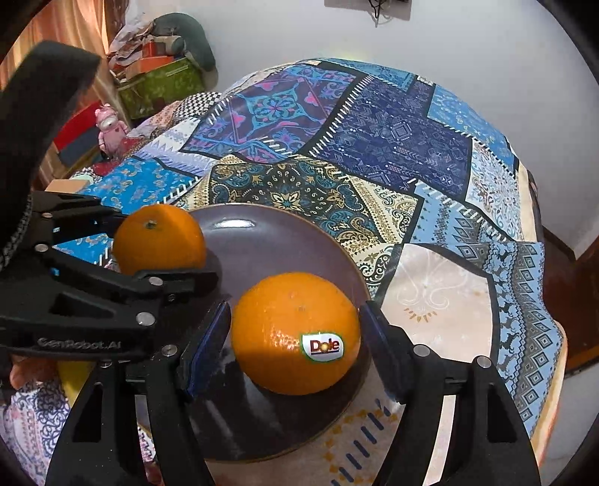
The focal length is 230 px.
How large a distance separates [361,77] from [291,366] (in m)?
0.450

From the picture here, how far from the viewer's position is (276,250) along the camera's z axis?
178mm

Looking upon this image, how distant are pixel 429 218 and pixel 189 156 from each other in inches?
12.94

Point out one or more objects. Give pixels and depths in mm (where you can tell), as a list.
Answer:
- pink toy (109,127)
- Dole sticker (323,347): 90 mm
- dark brown plate (270,239): 184 mm

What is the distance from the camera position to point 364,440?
98 mm

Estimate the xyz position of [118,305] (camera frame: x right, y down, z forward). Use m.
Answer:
(-0.064, 0.021, 0.065)

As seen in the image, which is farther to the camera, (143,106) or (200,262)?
(143,106)

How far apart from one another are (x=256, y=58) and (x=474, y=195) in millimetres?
1370

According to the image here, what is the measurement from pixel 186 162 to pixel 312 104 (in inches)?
8.49

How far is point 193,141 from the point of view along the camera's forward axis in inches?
12.89

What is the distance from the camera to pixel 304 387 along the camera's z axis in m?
0.093

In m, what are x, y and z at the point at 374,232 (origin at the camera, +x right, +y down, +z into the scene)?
(0.076, -0.015, 0.207)

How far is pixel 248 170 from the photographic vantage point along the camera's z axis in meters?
0.231

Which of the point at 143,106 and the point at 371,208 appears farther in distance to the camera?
the point at 143,106

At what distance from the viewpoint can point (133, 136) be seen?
67.6cm

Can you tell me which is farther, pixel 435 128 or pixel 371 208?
pixel 435 128

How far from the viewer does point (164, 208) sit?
12.8 centimetres

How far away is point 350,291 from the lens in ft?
0.495
